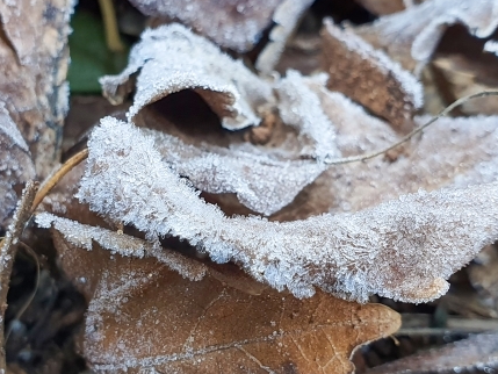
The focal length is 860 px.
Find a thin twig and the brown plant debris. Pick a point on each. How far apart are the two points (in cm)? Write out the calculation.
Thin twig: pixel (108, 18), depth ≈ 17.9 cm
Brown plant debris: pixel (297, 241), depth ≈ 13.1 cm
Difference in the image plane ≈ 5.6 cm
Depth difference = 17.9 - 13.1 = 4.8 cm
Straight-line distance = sqrt(difference in the image plane^2 + depth difference^2) = sqrt(5.6^2 + 4.8^2) = 7.4 cm
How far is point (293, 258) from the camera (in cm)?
13.0
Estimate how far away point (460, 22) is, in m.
0.172
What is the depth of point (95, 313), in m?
0.149
